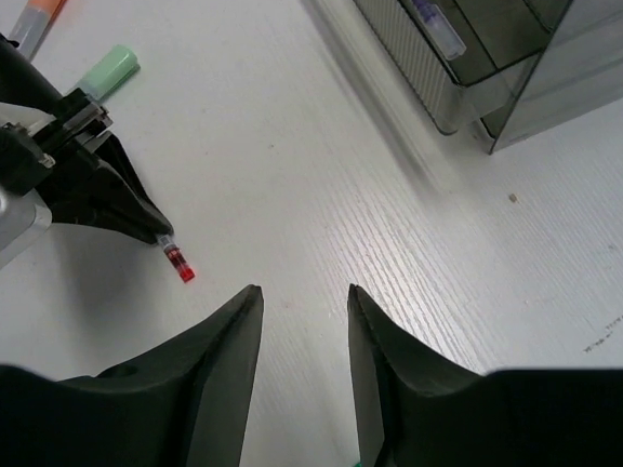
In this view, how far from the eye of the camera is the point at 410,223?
308 millimetres

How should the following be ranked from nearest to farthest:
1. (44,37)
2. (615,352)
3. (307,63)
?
(615,352)
(307,63)
(44,37)

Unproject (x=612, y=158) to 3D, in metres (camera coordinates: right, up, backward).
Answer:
(0.222, 0.055, -0.305)

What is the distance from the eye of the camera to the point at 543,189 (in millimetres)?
303

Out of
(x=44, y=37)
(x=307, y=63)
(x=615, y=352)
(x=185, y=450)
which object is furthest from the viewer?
(x=44, y=37)

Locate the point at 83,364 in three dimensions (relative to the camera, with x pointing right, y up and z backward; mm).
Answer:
(-163, -94, -302)

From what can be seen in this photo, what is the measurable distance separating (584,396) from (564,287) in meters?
0.290

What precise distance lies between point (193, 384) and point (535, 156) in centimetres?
31.7

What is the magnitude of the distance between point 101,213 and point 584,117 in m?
0.351

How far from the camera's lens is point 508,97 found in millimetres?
256

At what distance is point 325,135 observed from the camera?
340 millimetres

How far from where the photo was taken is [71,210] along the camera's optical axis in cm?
24.3

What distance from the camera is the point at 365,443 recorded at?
9.4 cm

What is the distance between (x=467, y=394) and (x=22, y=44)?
1.620 feet

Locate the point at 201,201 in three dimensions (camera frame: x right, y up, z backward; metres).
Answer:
(-0.086, 0.025, -0.334)

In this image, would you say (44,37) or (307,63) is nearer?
(307,63)

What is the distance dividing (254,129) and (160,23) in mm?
154

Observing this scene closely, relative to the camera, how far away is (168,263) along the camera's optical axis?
320 millimetres

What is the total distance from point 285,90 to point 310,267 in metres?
0.156

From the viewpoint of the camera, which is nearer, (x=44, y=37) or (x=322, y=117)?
(x=322, y=117)

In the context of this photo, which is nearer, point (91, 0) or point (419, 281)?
point (419, 281)

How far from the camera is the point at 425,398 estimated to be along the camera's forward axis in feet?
0.144

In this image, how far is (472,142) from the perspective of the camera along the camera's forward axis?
323 millimetres
